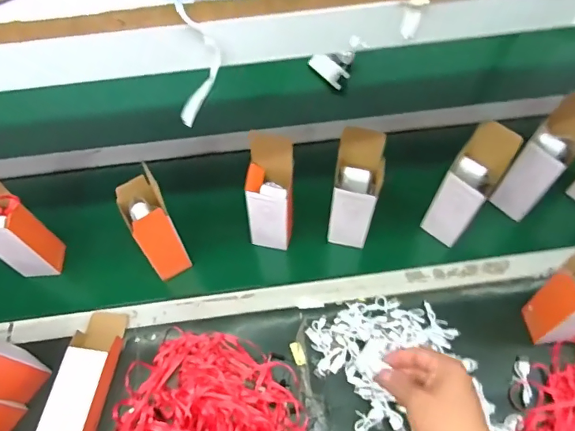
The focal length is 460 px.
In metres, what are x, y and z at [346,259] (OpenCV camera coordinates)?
(0.112, 0.084, 0.872)

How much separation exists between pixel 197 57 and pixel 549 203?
842mm

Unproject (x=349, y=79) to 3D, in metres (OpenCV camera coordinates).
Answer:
(0.140, -0.307, 1.031)

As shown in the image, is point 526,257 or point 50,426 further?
point 526,257

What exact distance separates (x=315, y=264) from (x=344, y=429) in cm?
30.2

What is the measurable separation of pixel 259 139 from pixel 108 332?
0.407 meters

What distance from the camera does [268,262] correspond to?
0.890 meters

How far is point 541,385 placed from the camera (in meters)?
0.698

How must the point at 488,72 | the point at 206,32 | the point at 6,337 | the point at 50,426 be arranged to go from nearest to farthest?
the point at 206,32, the point at 50,426, the point at 6,337, the point at 488,72

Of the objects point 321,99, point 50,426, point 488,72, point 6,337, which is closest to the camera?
point 50,426

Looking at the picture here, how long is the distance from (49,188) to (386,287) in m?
0.664

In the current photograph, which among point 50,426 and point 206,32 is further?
point 50,426

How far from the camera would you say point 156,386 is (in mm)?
699

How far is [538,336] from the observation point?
70.7cm

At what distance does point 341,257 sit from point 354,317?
0.149 metres

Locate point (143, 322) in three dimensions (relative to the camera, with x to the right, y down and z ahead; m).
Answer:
(-0.241, 0.179, 0.767)

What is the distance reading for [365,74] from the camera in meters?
1.032

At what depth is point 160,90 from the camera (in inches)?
41.46

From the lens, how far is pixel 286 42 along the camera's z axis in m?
0.350

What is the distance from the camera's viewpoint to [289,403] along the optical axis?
694 mm

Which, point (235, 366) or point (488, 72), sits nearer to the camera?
point (235, 366)

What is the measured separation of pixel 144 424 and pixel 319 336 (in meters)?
0.291

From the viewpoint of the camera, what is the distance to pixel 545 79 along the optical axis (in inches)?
52.68
